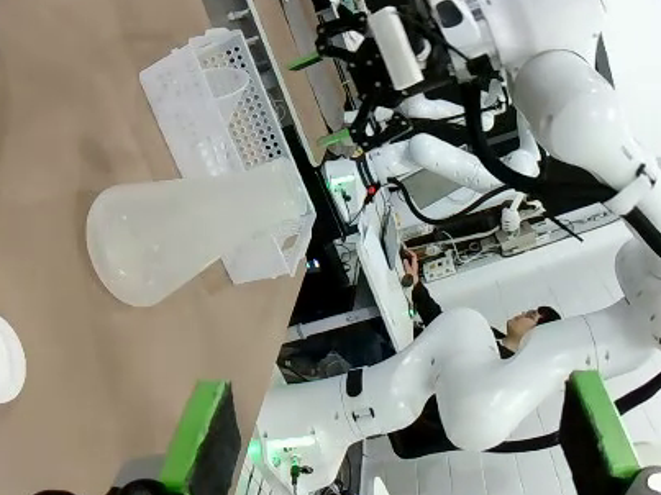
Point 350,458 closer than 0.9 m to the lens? nope
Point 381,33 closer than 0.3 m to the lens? nope
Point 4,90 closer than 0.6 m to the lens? yep
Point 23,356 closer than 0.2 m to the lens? nope
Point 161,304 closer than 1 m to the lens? yep
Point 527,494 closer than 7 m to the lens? yep
